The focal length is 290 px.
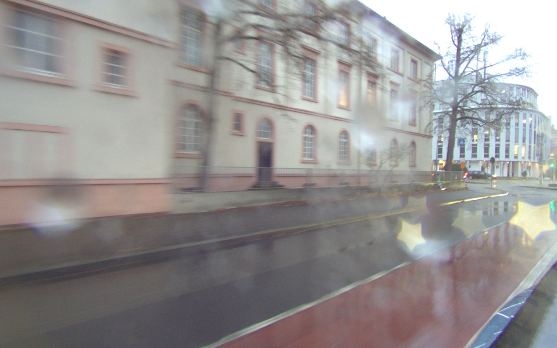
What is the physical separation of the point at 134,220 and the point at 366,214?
6962mm

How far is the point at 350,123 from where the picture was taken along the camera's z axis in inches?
813

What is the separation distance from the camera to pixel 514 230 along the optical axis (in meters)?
7.46

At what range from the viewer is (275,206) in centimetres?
1041

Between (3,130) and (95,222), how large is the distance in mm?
2606

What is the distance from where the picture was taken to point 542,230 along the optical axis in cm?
738

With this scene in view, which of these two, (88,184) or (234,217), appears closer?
(88,184)

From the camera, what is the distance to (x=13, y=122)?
6132mm

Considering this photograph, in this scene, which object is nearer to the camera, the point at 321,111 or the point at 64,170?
the point at 64,170

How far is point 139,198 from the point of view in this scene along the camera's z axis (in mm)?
7779

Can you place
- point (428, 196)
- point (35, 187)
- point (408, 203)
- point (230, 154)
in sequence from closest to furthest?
point (35, 187)
point (408, 203)
point (230, 154)
point (428, 196)

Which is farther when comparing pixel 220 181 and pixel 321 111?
pixel 321 111

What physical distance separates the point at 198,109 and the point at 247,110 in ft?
9.45

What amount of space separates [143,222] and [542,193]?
1059 inches

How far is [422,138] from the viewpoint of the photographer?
28120 mm

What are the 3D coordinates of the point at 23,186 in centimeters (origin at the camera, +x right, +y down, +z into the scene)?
(-543, 32, 622)

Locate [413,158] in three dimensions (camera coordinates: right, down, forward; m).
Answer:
(13.25, -1.12, 27.42)

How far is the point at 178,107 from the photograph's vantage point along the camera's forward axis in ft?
40.0

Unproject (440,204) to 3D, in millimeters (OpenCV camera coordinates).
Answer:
(7563, 1506, 13136)

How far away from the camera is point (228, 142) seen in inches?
542

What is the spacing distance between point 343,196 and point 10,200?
1142cm

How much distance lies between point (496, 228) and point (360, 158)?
14.0 m

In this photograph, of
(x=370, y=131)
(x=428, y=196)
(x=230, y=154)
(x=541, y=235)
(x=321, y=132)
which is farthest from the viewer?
(x=370, y=131)
